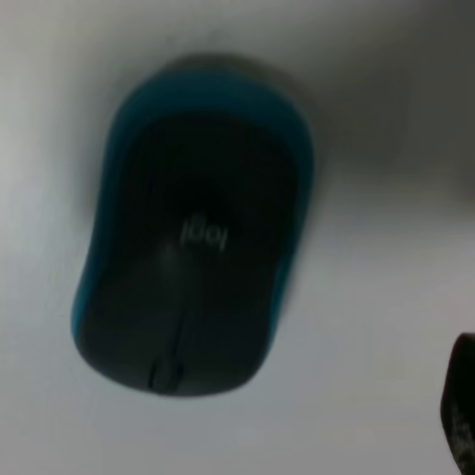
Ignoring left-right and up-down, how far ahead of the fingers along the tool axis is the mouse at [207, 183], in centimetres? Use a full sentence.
The fingertips would draw level with the mouse at [207, 183] after a forward move of 3.6 centimetres.
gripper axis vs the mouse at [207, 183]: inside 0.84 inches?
no
